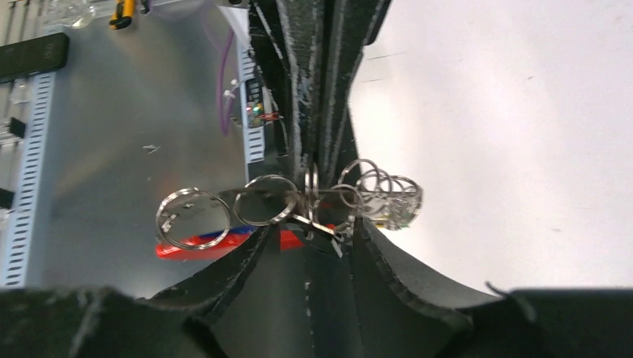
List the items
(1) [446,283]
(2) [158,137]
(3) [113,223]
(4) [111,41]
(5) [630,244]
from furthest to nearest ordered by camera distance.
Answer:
(4) [111,41]
(2) [158,137]
(3) [113,223]
(5) [630,244]
(1) [446,283]

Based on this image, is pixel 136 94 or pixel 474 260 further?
pixel 136 94

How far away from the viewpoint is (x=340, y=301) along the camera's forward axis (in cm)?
43.9

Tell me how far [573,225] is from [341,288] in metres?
0.304

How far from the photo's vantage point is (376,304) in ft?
0.279

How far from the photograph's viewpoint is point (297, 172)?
0.128 m

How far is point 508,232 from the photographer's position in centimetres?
44.2

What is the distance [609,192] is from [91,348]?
57.3cm

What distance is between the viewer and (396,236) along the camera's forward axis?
0.458 meters

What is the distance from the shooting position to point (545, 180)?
0.459m

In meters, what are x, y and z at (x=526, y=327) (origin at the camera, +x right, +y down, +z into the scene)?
(0.019, 0.013, 0.031)

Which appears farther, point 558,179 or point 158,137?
point 158,137

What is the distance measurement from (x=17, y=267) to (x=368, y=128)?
553 mm

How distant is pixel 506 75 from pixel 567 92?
0.085 m

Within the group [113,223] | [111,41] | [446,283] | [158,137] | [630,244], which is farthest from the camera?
[111,41]

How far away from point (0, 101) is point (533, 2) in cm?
92.1

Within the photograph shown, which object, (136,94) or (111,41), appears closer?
(136,94)

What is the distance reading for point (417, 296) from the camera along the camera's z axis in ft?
0.222

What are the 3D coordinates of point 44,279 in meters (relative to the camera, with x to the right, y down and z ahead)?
(-0.390, 0.145, 0.497)

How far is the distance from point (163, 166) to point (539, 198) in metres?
0.533

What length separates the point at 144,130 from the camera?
0.560 m

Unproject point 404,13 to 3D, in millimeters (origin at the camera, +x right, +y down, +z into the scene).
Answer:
(145, -275, 580)

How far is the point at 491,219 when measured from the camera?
450mm
